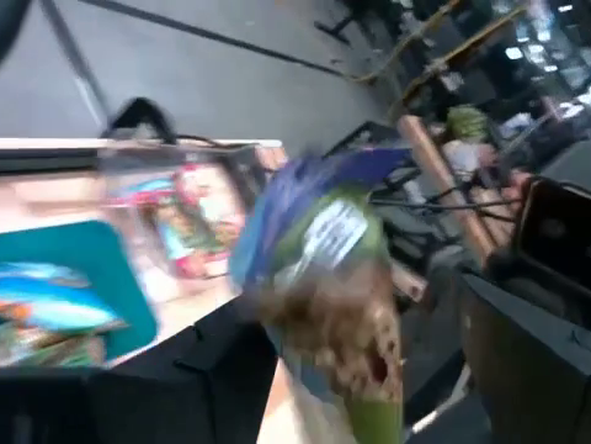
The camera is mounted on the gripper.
Query: how much left or right till im lined up with the teal tray @ (14, 302)
Result: 26 cm left
Query: in my own camera frame should I move up or down so I'm pointing straight at the teal tray @ (14, 302)
Result: down
Query: How far does the hand need to go straight ahead to be even with the teal tray @ (14, 302)?
Result: 17 cm
